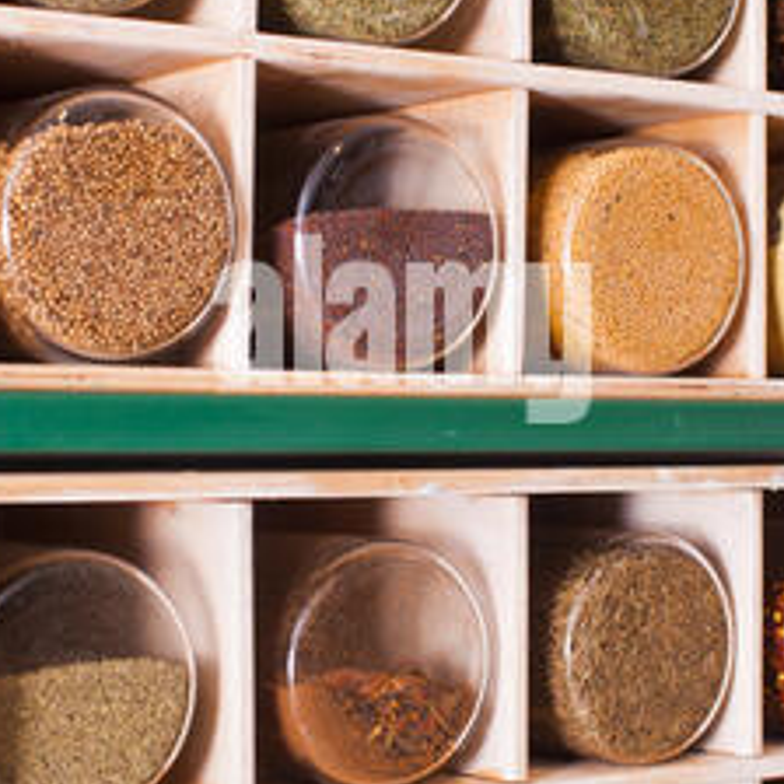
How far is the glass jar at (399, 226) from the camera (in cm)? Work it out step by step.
Edge pixels: (385, 115), (385, 370)
Actual span ≈ 6.8 cm
Span in pixels = 370 - 115 = 255 px
Focal length ≈ 2580 px
Distance from the camera = focal length × actual span / span in pixels = 2580 × 6.8 / 255 = 68.8 cm
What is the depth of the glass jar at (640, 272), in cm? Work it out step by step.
Edge pixels: (635, 139), (635, 375)
Actual span ≈ 6.7 cm
Span in pixels = 375 - 139 = 236 px
Distance from the camera = focal length × actual span / span in pixels = 2580 × 6.7 / 236 = 73.2 cm
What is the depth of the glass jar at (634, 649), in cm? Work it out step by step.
Edge pixels: (634, 533), (634, 765)
Actual span ≈ 6.5 cm
Span in pixels = 765 - 533 = 232 px
Distance from the camera = focal length × actual span / span in pixels = 2580 × 6.5 / 232 = 72.3 cm
